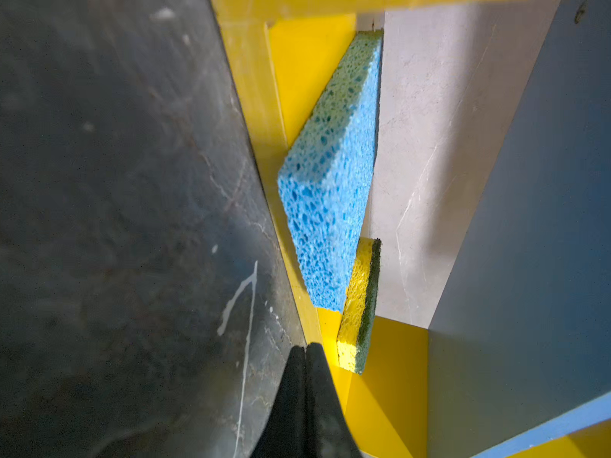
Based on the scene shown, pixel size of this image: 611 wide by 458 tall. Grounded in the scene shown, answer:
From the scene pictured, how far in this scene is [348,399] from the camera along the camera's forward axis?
43.3 centimetres

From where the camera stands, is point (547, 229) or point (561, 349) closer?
point (561, 349)

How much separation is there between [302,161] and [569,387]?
15.6 cm

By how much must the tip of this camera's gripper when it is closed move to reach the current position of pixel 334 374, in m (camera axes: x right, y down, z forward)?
(0.028, 0.083, 0.153)

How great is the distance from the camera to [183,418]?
0.222 ft

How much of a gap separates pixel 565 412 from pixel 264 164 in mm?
170

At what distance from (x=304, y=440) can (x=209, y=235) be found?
5.3 cm

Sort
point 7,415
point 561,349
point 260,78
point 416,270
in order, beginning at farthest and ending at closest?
point 416,270 → point 561,349 → point 260,78 → point 7,415

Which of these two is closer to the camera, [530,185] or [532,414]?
[532,414]

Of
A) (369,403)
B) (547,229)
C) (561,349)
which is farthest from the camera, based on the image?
(369,403)

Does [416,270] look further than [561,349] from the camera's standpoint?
Yes

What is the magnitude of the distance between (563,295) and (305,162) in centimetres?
15.0

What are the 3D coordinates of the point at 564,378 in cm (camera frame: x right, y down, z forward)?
(12.2, 6.6, 12.2)

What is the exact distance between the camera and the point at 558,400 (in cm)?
12.5

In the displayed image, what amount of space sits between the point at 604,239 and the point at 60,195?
176 millimetres

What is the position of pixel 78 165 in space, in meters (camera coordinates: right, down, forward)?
(-0.033, -0.009, 0.037)

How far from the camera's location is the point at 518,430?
155mm

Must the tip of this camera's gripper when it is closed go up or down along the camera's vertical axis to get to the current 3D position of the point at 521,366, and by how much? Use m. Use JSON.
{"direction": "down", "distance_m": 0.031}

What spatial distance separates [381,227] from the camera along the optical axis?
0.581 meters

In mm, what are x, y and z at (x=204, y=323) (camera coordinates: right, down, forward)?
(-27, 23, 70)

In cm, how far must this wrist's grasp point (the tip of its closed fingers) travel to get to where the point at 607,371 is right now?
11.8

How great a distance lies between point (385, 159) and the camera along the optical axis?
475 millimetres

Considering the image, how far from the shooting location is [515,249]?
0.181 meters

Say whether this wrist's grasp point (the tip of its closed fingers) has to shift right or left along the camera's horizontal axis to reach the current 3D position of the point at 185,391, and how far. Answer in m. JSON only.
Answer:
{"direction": "left", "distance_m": 0.030}

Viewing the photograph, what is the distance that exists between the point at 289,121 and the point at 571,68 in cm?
18.4

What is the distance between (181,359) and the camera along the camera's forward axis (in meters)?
0.064

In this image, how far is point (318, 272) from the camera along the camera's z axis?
0.322 feet
